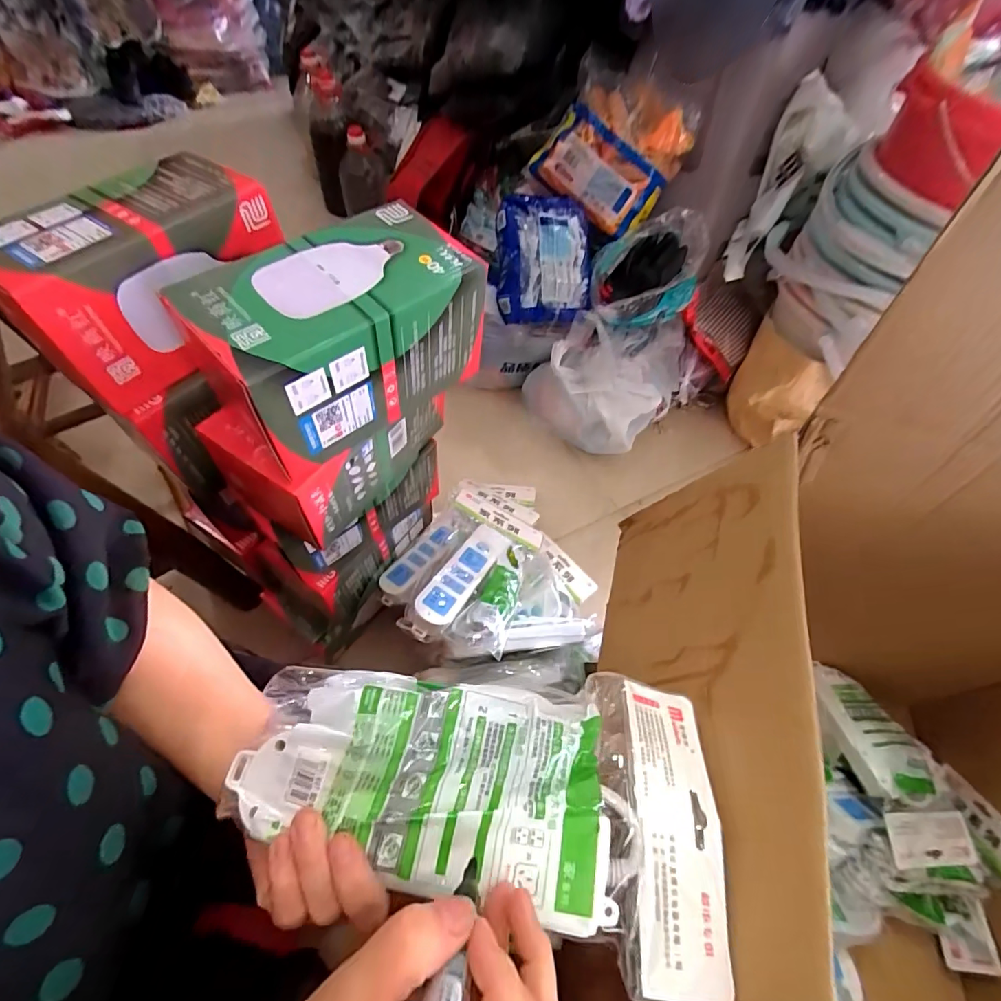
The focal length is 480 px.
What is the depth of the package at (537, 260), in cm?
93.8
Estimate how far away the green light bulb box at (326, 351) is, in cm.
41.6
